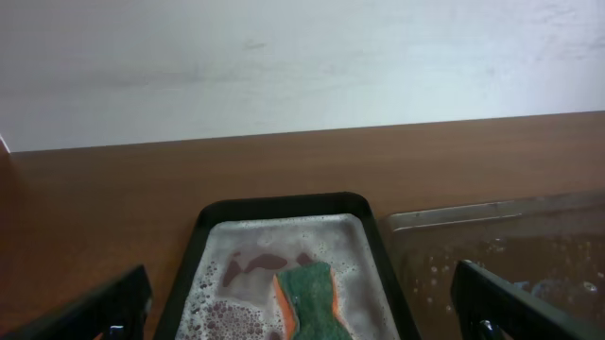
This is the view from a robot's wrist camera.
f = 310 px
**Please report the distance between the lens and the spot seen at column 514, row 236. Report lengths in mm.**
It's 336 millimeters away.

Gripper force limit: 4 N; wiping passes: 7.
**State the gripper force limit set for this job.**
4 N

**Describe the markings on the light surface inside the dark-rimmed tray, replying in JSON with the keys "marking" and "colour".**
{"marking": "blotches and small spots", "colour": "brown"}

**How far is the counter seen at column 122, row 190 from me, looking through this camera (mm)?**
About 471 millimeters.

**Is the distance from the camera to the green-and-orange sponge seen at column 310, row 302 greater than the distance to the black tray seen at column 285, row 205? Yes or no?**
No

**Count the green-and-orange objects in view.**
Just one

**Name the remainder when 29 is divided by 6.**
It is five

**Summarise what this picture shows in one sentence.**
A green-and-orange sponge-like object rests on a spotted, dark-rimmed tray on a brown surface, with a pale wall behind and dark gripper fingers at the bottom edge.

